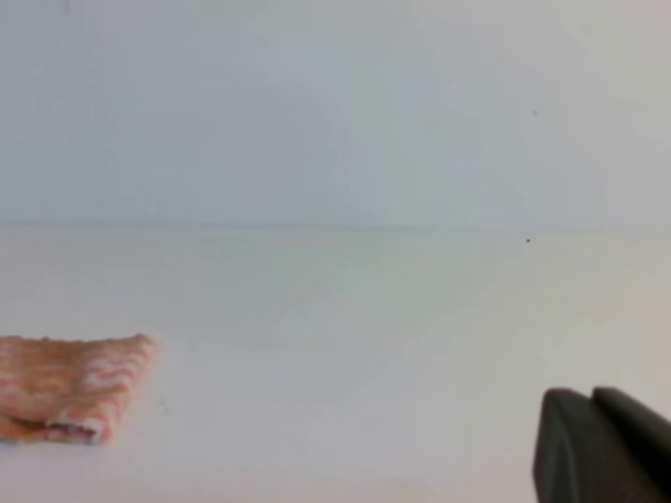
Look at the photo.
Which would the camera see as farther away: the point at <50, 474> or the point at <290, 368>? The point at <290, 368>, by depth.
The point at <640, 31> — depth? About 56.7 centimetres from the camera.
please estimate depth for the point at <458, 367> 41.9 centimetres from the camera.
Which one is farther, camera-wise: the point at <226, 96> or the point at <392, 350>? The point at <226, 96> is the farther one.
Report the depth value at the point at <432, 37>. Maybe 55.6 centimetres.
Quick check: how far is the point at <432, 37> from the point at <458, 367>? Approximately 29.9 centimetres.
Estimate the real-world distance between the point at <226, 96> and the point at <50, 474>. That's roughly 35.6 centimetres.
